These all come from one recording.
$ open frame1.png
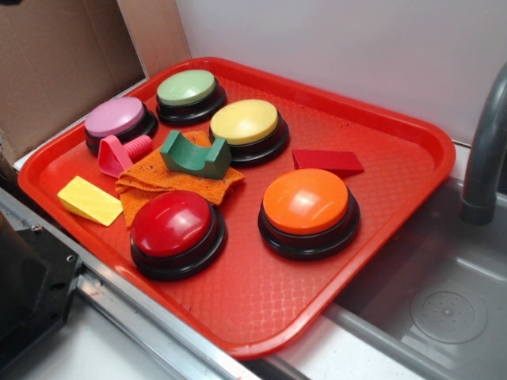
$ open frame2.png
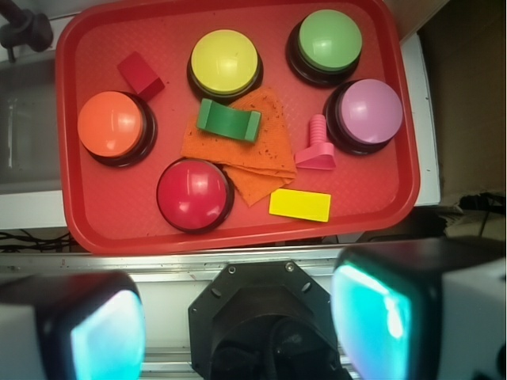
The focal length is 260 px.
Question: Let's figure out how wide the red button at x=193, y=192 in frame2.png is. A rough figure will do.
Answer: Around 8 centimetres across.

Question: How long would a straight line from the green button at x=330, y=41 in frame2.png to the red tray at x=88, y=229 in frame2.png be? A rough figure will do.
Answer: Roughly 34 centimetres in a straight line.

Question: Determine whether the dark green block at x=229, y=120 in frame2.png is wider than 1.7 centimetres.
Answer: yes

